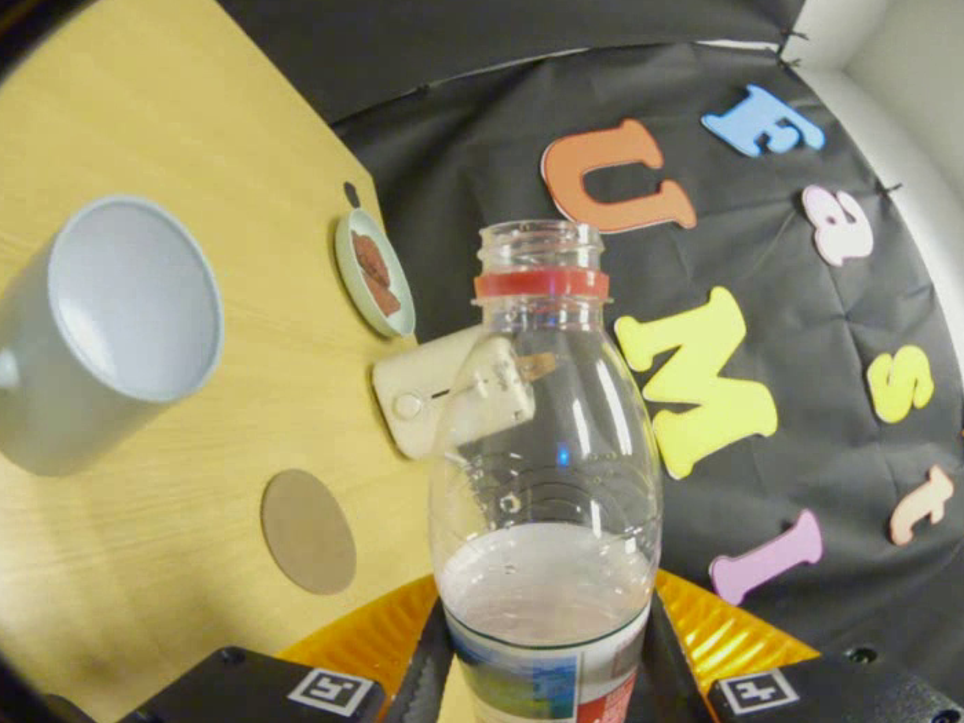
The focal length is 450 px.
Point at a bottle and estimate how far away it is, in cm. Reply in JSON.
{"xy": [548, 474], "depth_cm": 9.3}
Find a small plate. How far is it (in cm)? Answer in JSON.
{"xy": [351, 226], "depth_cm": 53.1}
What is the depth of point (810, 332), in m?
0.910
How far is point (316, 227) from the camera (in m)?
0.484
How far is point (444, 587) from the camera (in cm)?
10.3
